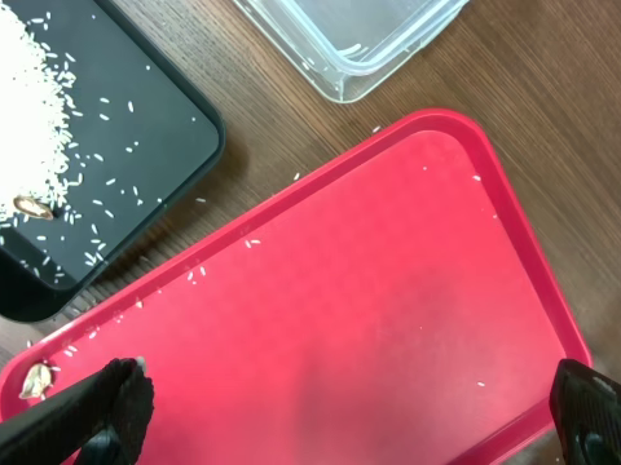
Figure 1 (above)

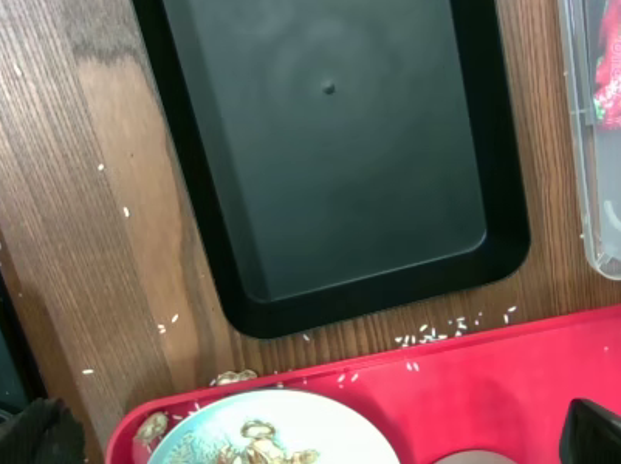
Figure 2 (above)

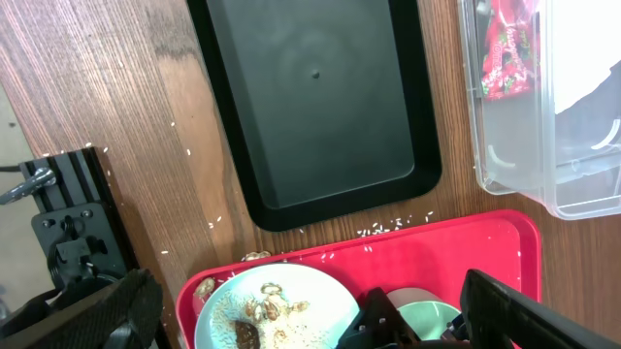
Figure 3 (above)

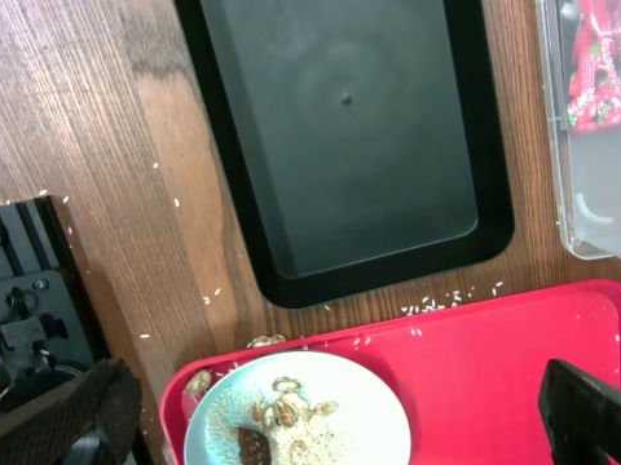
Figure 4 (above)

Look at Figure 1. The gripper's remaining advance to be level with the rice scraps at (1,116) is 209mm.
